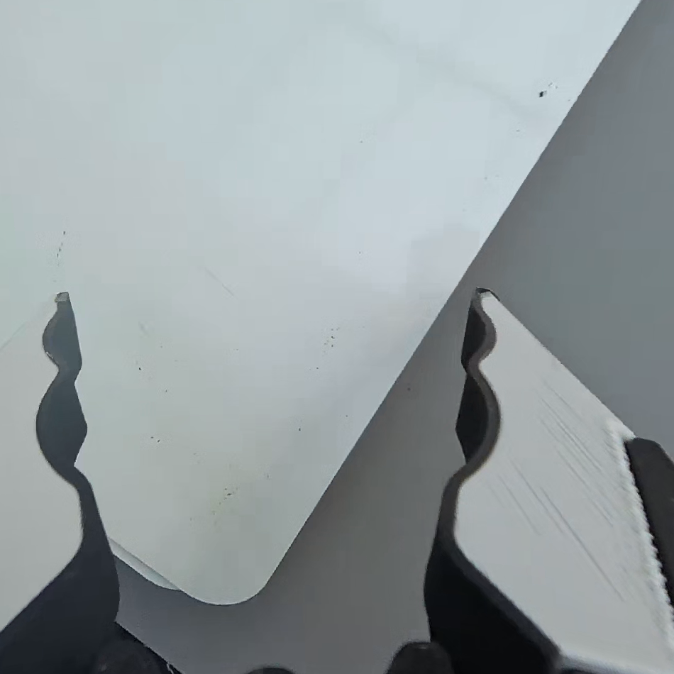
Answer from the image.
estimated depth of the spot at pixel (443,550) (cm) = 7.5
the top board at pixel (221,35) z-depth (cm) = 16.7
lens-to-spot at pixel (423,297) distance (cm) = 16.7
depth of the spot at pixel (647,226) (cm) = 19.1
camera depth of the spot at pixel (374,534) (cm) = 21.6
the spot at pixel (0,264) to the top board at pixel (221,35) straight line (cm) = 10.6
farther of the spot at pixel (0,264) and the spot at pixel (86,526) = spot at pixel (0,264)
